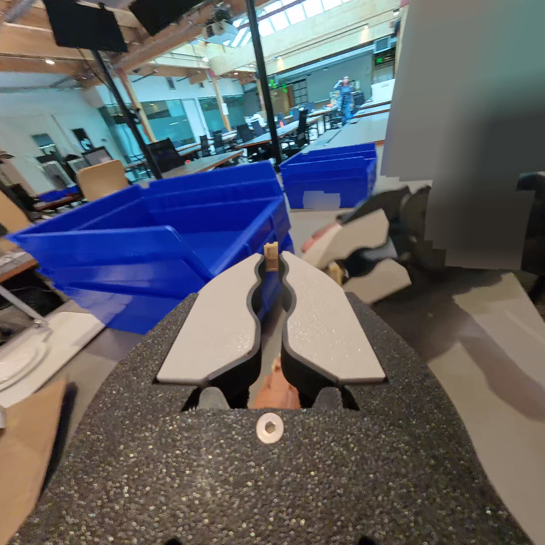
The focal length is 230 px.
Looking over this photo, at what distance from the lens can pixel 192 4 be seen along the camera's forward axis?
545mm

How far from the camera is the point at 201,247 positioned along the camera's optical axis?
0.378 metres

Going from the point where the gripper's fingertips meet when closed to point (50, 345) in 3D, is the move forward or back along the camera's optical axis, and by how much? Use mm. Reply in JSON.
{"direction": "forward", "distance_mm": 228}

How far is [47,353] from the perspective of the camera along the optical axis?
35.8cm

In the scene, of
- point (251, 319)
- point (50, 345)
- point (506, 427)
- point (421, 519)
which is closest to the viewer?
point (421, 519)

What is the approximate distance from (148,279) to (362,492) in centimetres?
24.1

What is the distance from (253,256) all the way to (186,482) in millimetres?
92

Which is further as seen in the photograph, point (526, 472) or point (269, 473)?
point (526, 472)

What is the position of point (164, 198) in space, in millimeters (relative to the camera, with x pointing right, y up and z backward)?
(-200, 138, -424)

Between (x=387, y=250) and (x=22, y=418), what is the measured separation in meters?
0.445

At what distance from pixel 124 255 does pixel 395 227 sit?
0.248 m

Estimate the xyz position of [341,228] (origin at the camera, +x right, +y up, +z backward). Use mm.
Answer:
(55, 35, -183)

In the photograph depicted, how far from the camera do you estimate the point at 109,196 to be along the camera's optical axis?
0.391 metres

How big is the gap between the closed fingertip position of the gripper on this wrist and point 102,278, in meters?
0.233

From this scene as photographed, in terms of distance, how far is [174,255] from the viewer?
19.2cm

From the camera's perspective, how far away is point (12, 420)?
269 millimetres

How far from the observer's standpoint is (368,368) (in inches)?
2.61

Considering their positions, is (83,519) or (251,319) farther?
(251,319)

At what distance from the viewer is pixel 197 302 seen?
0.090m

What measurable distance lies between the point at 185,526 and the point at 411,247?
21.4cm

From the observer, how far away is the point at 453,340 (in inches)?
9.50

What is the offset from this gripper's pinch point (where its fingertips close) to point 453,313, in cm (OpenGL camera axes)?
(21.4, -5.7, -12.5)

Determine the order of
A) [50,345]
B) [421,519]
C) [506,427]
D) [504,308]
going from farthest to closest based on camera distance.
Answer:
1. [50,345]
2. [504,308]
3. [506,427]
4. [421,519]

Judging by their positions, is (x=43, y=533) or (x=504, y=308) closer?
(x=43, y=533)

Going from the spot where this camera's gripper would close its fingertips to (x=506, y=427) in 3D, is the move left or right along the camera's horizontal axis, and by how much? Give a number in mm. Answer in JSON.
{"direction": "right", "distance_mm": 182}

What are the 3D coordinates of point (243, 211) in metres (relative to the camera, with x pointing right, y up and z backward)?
(-0.047, 0.101, -0.378)

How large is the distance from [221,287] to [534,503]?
239 mm
